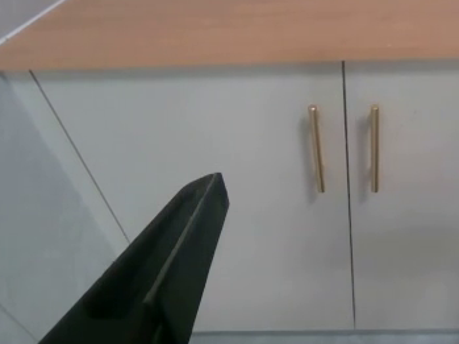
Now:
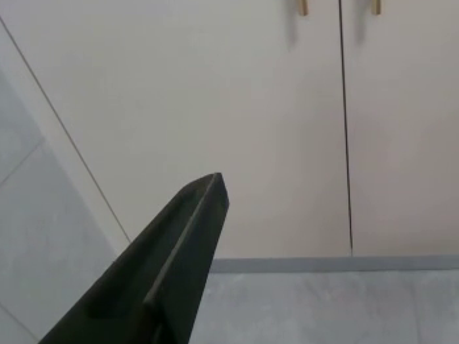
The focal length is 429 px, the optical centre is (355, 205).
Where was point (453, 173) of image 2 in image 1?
[435, 277]
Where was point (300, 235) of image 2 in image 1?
[313, 316]
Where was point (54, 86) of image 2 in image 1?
[129, 224]
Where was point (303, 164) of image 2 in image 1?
[317, 271]
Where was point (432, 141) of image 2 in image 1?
[418, 258]
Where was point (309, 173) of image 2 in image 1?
[322, 277]
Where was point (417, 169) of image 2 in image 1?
[407, 275]
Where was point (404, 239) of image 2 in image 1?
[397, 318]
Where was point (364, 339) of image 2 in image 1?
out of view
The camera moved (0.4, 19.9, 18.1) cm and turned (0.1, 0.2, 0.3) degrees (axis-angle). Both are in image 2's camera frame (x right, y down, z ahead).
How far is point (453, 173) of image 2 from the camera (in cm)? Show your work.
Match in image 1: (435, 277)
Lens distortion: small
With the camera's turn undone = (435, 277) rotated by (-0.1, -0.2, -0.3) degrees = (434, 277)
Disparity in y = 277 - 173 = 104 px
Pixels from centre = 277 - 205 = 72 px
Depth = (focal length × move down - pixels from centre × move ahead) / disparity = (429 × 19.9 - 72 × 18.1) / 104 = (8537.1 - 1303.2) / 104 = 7233.9 / 104 = 69.6 cm
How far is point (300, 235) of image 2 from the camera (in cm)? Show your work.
Match in image 1: (313, 316)
Lens distortion: small
With the camera's turn undone = (313, 316) rotated by (-0.1, -0.2, -0.3) degrees = (312, 317)
Disparity in y = 317 - 235 = 82 px
Pixels from centre = 317 - 205 = 112 px
Depth = (focal length × move down - pixels from centre × move ahead) / disparity = (429 × 19.9 - 112 × 18.1) / 82 = (8537.1 - 2027.2) / 82 = 6509.9 / 82 = 79.4 cm
